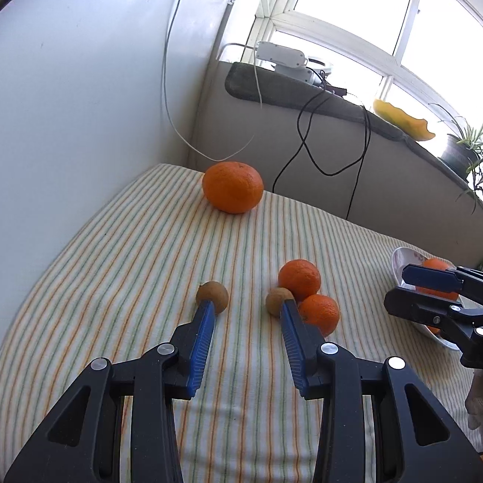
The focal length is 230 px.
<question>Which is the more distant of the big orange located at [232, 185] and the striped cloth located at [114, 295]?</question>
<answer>big orange</answer>
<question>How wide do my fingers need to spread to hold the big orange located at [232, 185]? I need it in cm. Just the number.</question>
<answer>7</answer>
